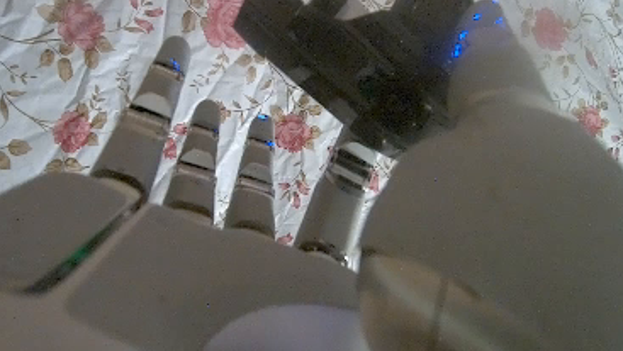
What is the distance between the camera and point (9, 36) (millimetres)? It's about 442 millimetres away.
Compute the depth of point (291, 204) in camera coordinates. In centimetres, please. It's about 58.0 centimetres away.
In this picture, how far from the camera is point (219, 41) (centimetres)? Point (219, 41) sits about 52.7 centimetres away.
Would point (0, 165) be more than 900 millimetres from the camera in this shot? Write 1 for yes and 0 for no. 0
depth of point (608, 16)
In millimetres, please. The camera is 802 millimetres from point (608, 16).
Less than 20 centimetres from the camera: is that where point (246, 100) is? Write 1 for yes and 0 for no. 0
